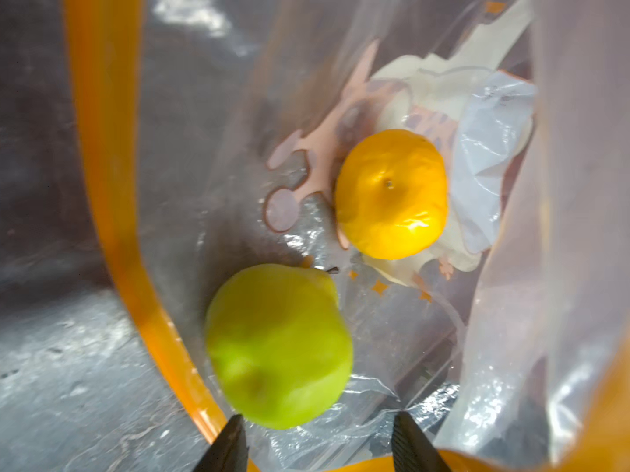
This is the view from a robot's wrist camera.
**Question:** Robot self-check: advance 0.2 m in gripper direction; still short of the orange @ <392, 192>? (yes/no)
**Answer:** No.

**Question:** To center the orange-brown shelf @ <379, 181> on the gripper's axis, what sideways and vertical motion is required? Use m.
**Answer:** Not in frame.

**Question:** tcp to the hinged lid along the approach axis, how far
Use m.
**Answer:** Not in frame.

